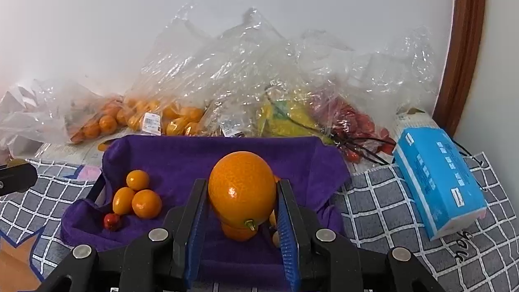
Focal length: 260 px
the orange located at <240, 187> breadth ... 3.1 cm
